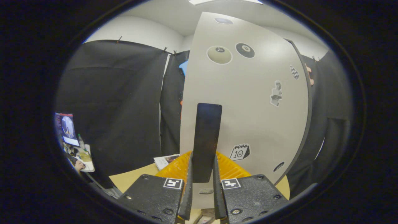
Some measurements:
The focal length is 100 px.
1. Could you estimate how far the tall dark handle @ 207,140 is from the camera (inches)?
Along the camera's viewing axis, the tall dark handle @ 207,140 is 4.7in out.
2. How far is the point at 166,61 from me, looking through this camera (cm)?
From where the picture was taken, the point at 166,61 is about 113.3cm away.
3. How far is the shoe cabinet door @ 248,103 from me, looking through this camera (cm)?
From the lens, the shoe cabinet door @ 248,103 is about 14.7cm away.
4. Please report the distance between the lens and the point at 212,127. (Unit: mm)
The point at 212,127 appears at a camera distance of 117mm.
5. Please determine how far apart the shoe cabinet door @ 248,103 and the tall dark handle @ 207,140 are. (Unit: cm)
The segment joining the shoe cabinet door @ 248,103 and the tall dark handle @ 207,140 has a length of 9.2cm.
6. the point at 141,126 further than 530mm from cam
Yep
